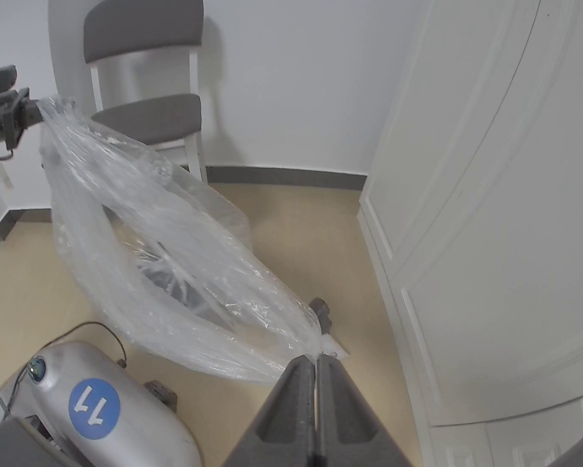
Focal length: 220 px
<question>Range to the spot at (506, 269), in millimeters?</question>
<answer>235 mm</answer>
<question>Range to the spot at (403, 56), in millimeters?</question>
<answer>627 mm</answer>
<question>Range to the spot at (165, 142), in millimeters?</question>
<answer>409 mm</answer>
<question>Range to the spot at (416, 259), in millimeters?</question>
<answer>476 mm</answer>
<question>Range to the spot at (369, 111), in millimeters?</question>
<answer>804 mm</answer>
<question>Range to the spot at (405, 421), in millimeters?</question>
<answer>399 mm</answer>
